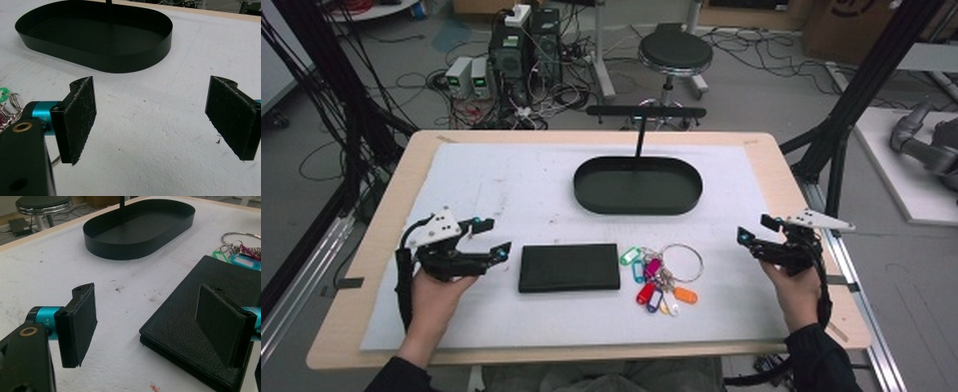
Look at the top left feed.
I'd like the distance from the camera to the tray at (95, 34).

Estimated at 33.1 cm.

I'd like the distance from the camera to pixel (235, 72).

Estimated at 22.9 cm.

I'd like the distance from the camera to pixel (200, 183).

Estimated at 14.2 cm.

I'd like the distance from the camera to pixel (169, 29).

Estimated at 28.4 cm.

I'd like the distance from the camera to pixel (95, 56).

Estimated at 23.8 cm.

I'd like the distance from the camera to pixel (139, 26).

Estimated at 33.4 cm.

